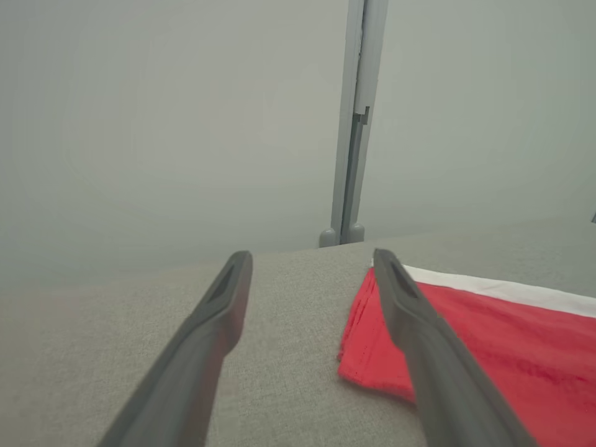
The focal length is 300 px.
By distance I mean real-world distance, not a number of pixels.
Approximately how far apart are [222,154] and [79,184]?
0.764 ft

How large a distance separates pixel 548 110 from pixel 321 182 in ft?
2.002

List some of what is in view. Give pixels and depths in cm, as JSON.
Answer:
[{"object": "bare aluminium post", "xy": [352, 125], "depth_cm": 62.1}]

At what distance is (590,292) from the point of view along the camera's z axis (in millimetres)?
294

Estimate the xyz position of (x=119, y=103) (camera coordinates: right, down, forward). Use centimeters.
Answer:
(-27.0, -18.2, 48.1)

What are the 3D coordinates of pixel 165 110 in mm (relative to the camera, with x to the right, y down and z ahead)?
(-210, -180, 503)

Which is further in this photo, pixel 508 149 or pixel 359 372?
pixel 508 149

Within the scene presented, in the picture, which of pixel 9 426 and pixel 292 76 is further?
pixel 292 76

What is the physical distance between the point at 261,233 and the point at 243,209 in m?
0.068

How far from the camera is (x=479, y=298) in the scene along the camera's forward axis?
0.258 m

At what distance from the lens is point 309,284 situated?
1.032 ft

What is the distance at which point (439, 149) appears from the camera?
2.257 feet

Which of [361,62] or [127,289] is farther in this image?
[361,62]

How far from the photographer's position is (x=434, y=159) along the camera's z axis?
696 millimetres

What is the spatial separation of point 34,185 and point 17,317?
30.3 centimetres

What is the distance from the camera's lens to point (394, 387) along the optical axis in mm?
191

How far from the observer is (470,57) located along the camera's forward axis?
1.985 ft

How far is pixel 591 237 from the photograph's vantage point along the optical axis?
1.401ft
